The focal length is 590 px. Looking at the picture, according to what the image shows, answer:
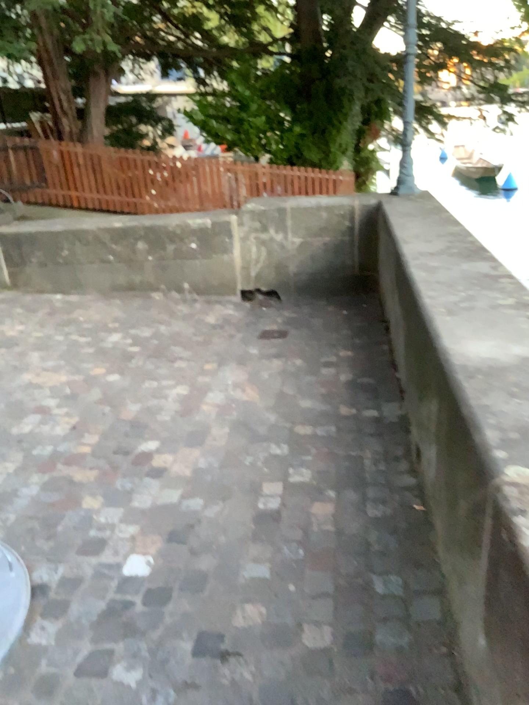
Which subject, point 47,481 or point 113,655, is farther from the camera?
point 47,481

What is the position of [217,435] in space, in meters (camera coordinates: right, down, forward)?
(-0.22, 0.44, 2.90)

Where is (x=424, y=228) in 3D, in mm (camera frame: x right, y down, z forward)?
(956, -690, 3523)

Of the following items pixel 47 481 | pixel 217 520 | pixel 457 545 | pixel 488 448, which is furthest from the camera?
pixel 47 481

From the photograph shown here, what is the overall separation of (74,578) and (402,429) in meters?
1.60

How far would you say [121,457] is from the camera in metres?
2.75

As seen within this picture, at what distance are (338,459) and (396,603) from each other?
0.86 metres

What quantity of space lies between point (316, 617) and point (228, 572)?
349mm

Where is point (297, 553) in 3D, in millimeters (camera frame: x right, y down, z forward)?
(118, 721, 2047)

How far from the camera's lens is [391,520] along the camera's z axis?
2189 millimetres

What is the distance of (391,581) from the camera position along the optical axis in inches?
74.4

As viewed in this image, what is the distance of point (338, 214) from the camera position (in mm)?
4938

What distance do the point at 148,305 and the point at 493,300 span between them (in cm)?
328

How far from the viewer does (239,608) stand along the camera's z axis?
182 centimetres

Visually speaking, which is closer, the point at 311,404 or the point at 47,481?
the point at 47,481

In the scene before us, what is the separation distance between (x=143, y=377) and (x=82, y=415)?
0.53 m

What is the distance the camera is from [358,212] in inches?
195

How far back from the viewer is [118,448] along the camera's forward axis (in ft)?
9.26

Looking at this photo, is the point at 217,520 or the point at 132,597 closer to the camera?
the point at 132,597

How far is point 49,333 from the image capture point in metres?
4.36

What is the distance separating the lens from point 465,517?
1672 millimetres

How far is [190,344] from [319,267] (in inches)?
57.3

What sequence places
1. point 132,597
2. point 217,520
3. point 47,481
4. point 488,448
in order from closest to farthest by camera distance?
1. point 488,448
2. point 132,597
3. point 217,520
4. point 47,481
